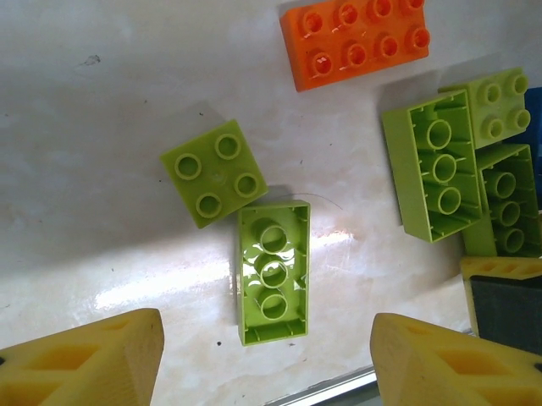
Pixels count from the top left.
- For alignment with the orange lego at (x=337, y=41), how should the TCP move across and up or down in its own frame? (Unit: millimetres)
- To line the gripper up with the orange lego at (x=337, y=41) in its own frame, it should move 29 mm to the right and 73 mm up.
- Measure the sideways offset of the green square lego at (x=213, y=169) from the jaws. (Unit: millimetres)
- 20 mm to the left to line up with the green square lego at (x=213, y=169).
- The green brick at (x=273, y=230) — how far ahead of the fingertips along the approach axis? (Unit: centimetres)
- 5.5 cm or so.
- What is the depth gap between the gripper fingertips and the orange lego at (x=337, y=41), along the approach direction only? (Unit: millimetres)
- That'd be 85 mm.
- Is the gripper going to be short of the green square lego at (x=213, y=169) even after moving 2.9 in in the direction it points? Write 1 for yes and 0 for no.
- 0
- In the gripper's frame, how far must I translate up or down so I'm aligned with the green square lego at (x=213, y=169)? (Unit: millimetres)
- For the arm to point straight at the green square lego at (x=213, y=169), its up/down shift in the end effector's frame is 30 mm up.
